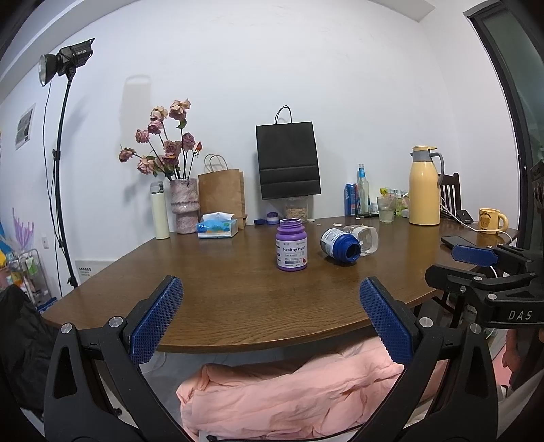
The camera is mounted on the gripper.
Distance of the spot at pixel (395,155) from the lens? Use inches. Spell it out.
=> Forty-one inches
Distance of the spot at pixel (270,101) from the lens? Use inches. Spell it out.
=> Thirty-seven inches
Distance of the spot at pixel (381,153) from the lens? Use inches. Spell it out.
=> Forty-one inches
Distance of the spot at pixel (444,233) from the lens? Use inches. Spell it out.
=> Twenty-one inches
Distance of the spot at pixel (256,307) from the lens? Use inches. Spell it out.
=> Eleven inches
Distance of the spot at pixel (407,231) from the lens? Use inches. Spell it out.
=> Twenty-four inches
Find the distance between the spot at pixel (376,85) and the camera. Use inches. Spell it out.
=> Thirty-eight inches
how far is the spot at pixel (444,233) from the spot at pixel (270,101) in real life
Use inches. Spell it out.
=> Thirty-seven inches
